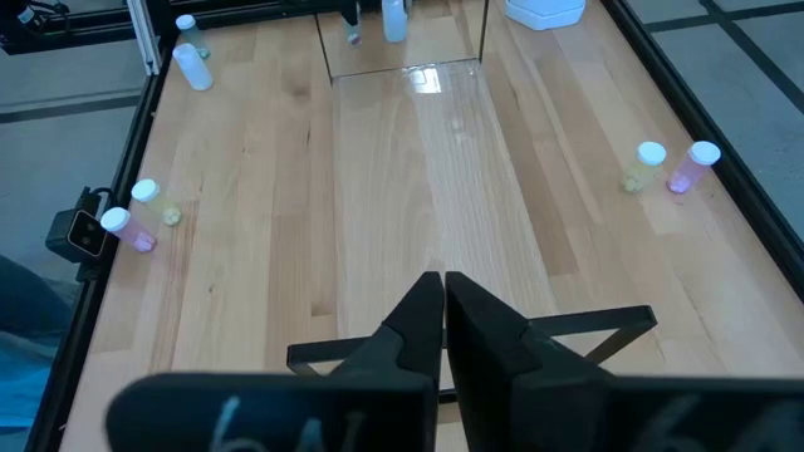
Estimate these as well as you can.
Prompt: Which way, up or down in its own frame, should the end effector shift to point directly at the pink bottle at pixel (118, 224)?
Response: down

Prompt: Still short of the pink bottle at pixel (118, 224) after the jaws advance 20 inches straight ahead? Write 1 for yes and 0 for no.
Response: 0

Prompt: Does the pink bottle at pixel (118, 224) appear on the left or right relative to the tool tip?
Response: left

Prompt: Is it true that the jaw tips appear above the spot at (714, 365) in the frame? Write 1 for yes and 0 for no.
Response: 1

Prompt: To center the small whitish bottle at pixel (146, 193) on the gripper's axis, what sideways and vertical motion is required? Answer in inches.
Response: 11.5 left and 2.8 down

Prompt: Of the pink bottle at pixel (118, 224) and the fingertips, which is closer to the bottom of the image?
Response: the fingertips

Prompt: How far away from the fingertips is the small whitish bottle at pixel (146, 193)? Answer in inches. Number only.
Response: 17.6

